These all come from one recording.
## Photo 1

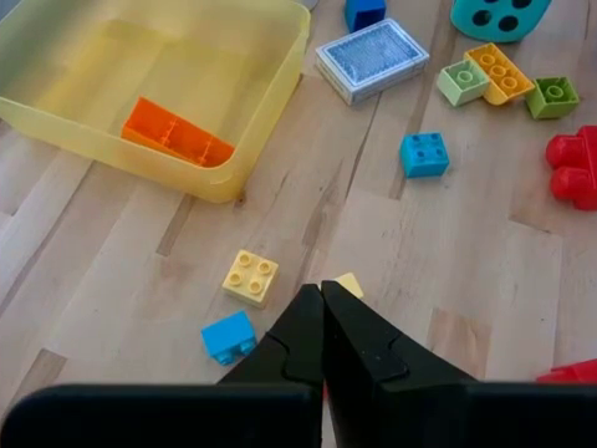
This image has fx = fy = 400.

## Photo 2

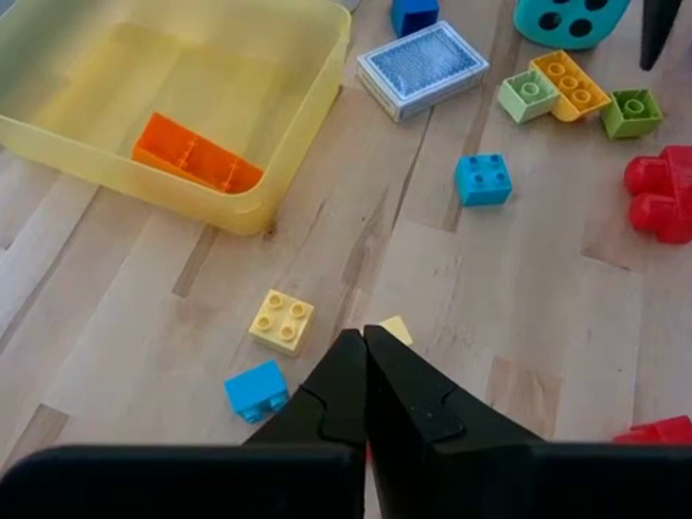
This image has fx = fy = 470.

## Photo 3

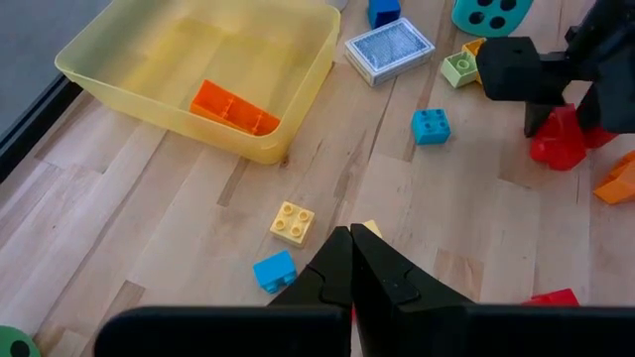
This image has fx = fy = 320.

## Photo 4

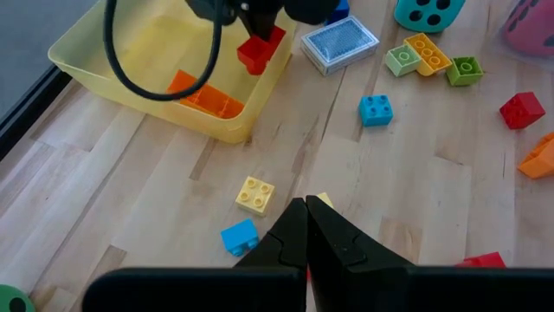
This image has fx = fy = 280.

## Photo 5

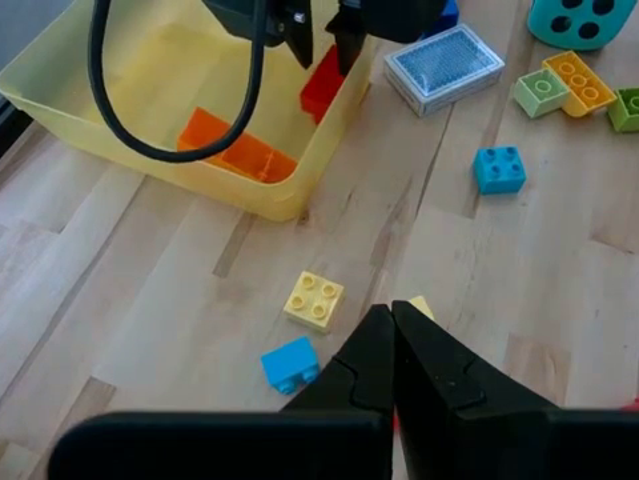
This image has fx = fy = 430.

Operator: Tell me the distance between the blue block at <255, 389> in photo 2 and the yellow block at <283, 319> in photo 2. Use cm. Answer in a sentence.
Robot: I get 5 centimeters.
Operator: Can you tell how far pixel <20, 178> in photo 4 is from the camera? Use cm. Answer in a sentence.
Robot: I'd say 33 centimeters.
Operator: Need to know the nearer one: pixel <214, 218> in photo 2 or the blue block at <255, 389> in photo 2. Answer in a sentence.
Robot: Pretty sure it's the blue block at <255, 389> in photo 2.
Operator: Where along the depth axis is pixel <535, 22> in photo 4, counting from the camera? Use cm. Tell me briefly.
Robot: Somewhere near 35 centimeters.
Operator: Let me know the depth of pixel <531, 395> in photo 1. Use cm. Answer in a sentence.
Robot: I'd estimate 4 centimeters.
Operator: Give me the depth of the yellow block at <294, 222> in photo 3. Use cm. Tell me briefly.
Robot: Depth: 30 centimeters.
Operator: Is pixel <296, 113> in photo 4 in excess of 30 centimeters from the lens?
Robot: yes
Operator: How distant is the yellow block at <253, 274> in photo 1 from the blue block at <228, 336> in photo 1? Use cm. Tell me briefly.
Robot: About 5 centimeters, straight-line.
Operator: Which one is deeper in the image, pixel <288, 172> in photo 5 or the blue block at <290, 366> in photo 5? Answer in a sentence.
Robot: Pixel <288, 172> in photo 5 is further.
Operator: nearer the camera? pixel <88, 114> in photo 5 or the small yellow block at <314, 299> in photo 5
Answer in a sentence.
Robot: The small yellow block at <314, 299> in photo 5 is in front.
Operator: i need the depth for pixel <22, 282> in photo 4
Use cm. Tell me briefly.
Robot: About 28 centimeters.
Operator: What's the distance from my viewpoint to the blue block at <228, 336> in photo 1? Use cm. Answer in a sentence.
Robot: The blue block at <228, 336> in photo 1 sits about 26 centimeters away.
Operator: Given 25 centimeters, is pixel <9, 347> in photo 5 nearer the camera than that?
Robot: no
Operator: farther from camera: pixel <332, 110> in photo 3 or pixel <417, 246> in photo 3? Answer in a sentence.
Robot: Pixel <332, 110> in photo 3 lies farther out.
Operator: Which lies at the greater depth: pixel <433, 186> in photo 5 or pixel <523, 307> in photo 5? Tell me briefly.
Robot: Farther: pixel <433, 186> in photo 5
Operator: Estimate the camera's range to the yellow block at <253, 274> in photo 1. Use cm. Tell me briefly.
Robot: 29 centimeters or so.
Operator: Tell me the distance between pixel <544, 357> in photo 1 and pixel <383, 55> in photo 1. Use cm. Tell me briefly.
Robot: About 29 centimeters.
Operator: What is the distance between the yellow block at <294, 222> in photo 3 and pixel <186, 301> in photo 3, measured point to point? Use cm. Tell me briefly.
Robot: Close to 12 centimeters.
